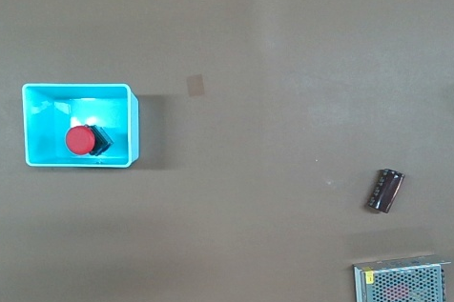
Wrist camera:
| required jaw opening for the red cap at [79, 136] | 1.5 in. |
